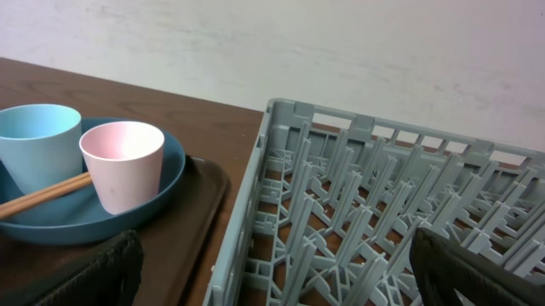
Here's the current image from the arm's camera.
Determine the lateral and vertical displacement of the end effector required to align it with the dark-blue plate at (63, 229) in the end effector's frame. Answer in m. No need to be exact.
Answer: It's 0.17 meters left and 0.08 meters down.
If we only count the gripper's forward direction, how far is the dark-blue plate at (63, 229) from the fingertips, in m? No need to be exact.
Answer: It's 0.11 meters.
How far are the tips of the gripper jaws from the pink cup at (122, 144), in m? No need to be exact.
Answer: 0.27 meters from the fingertips.
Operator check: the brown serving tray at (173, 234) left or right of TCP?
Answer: Pretty sure it's left.
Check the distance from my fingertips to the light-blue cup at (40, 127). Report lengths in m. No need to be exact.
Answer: Approximately 0.33 meters.
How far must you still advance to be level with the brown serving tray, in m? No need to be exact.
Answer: Around 0.16 meters forward.
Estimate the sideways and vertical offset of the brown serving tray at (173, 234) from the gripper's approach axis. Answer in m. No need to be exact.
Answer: You'd move 0.10 meters left and 0.13 meters down.
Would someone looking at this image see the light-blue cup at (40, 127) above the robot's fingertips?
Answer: Yes.
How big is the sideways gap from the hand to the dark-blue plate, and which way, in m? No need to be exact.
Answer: Roughly 0.17 meters left.
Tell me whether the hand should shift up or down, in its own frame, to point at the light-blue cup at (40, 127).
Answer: Move down.
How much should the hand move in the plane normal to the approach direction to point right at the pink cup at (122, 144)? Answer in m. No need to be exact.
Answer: It's 0.17 meters left and 0.05 meters down in the gripper's frame.
